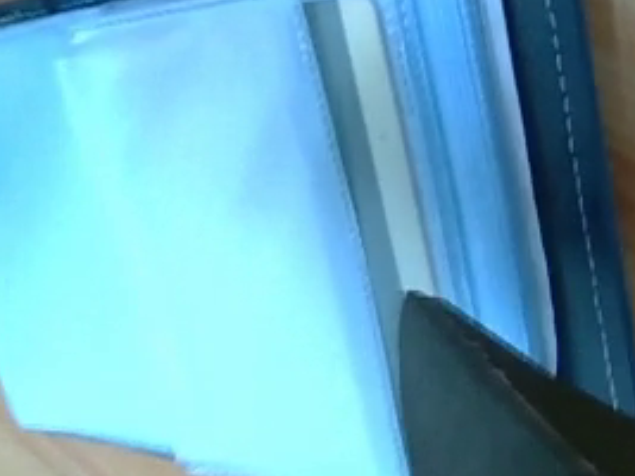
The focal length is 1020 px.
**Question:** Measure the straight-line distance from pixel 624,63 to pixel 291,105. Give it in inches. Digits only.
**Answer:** 2.0

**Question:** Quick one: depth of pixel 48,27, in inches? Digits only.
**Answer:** 7.3

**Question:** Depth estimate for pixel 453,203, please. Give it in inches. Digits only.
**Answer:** 6.1

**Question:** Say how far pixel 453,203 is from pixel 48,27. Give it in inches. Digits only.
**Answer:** 3.3

